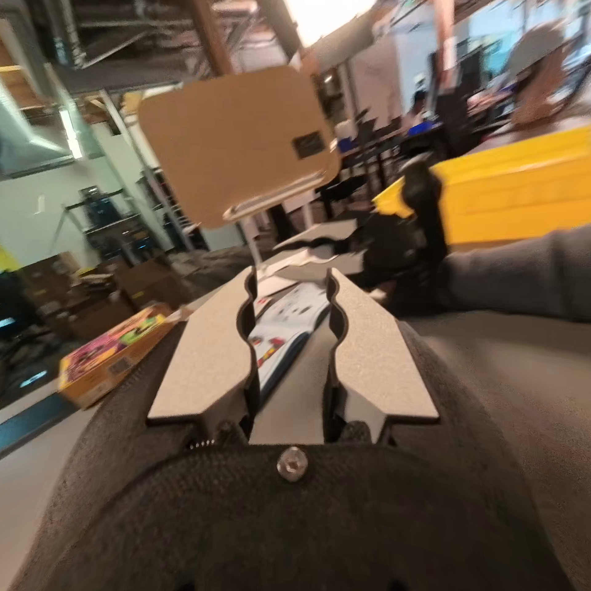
Q: Give the 3D distance separating the spot at pixel 552,104 and the spot at pixel 44,75. Answer in feet. Return JSON.
A: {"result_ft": 13.0}
Q: From where the camera sits, does the spot at pixel 436,50 lie nearer than the spot at pixel 552,104? Return JSON.
A: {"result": false}
Q: What's the additional depth of the spot at pixel 228,236 compared with the spot at pixel 278,22? Answer in feet. Return JSON.
A: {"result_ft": 12.6}
Q: How far is the spot at pixel 482,24 from where the picture was taken? Answer in feet. Return JSON.
A: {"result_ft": 14.5}
Q: How much distance separates the camera from the spot at pixel 44,75? Answer in feet. Return JSON.
A: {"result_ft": 7.7}
Q: Find the depth of the spot at pixel 290,123. Answer in feet. Return JSON.
A: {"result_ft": 1.6}
Q: distance the spot at pixel 228,236 and the spot at pixel 290,123
Answer in feet. Return JSON.
A: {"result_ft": 14.0}
